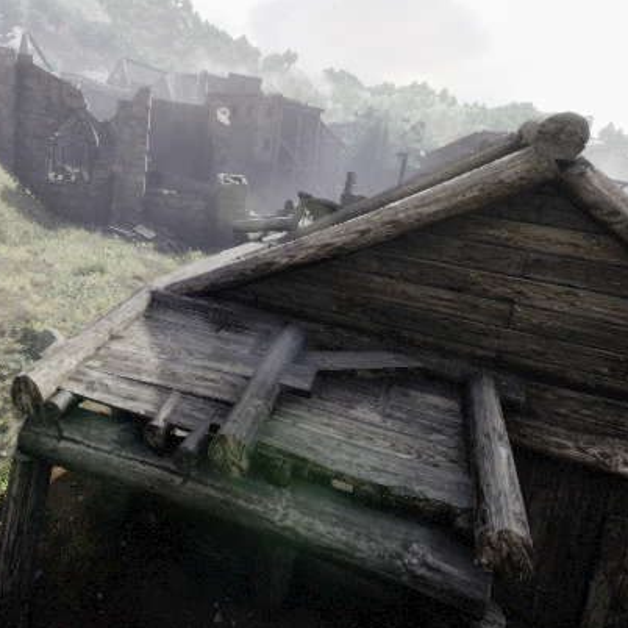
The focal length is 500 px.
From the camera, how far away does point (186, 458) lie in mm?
4529

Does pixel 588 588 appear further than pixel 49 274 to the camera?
No

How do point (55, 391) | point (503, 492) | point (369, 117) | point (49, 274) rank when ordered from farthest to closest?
point (369, 117)
point (49, 274)
point (55, 391)
point (503, 492)

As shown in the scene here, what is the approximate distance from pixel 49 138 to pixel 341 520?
69.7ft

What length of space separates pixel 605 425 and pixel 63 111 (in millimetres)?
21562

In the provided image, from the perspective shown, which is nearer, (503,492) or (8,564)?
(503,492)

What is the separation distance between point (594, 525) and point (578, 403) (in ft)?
4.61

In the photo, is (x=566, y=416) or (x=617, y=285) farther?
(x=566, y=416)

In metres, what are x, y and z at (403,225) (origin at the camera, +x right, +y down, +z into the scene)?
(0.97, -1.00, 5.64)

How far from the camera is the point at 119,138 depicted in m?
20.2

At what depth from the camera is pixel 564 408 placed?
6022 millimetres

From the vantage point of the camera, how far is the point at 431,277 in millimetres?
5939

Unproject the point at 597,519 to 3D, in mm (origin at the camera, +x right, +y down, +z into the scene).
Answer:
(3109, 2250, 6196)

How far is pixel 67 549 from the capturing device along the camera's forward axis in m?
7.00

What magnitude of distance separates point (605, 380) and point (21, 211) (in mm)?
18162

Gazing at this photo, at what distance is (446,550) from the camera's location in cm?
434

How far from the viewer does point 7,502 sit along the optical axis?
5.20 m

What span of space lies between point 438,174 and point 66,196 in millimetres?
17340

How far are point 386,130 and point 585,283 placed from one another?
188ft

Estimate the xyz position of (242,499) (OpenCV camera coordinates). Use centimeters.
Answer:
(-65, 163, 455)

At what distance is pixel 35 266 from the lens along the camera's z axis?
47.3 ft

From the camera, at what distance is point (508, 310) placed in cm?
588

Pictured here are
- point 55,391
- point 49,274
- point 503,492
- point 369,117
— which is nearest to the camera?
point 503,492
